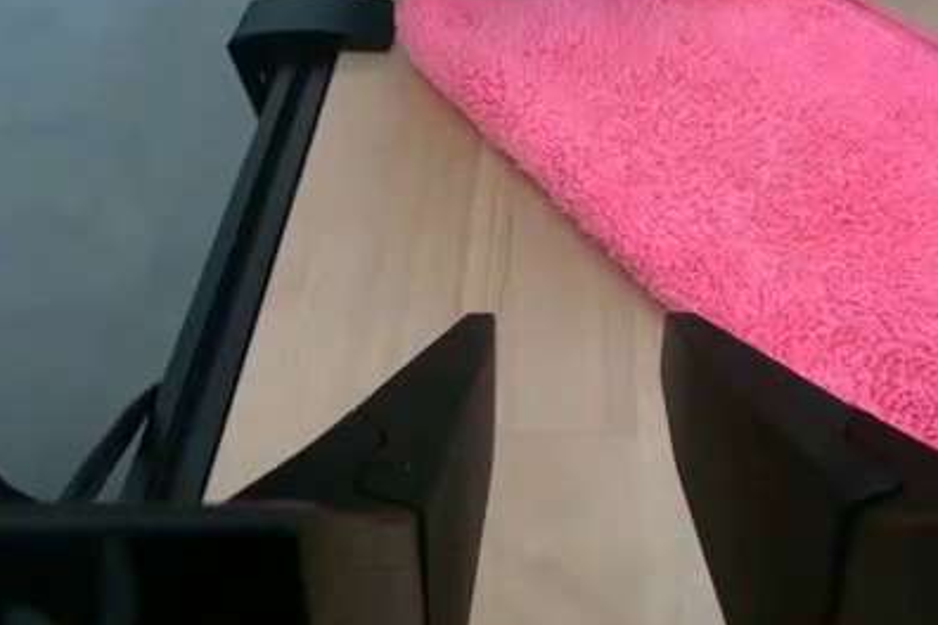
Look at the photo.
<question>Going 50 mm along the direction the fingers point: short of the pink towel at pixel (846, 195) still?
A: Yes
B: No</question>
<answer>A</answer>
<question>How far is the pink towel displaced sideways from the gripper fingers?
A: 89 mm to the left
B: 89 mm to the right</question>
<answer>B</answer>
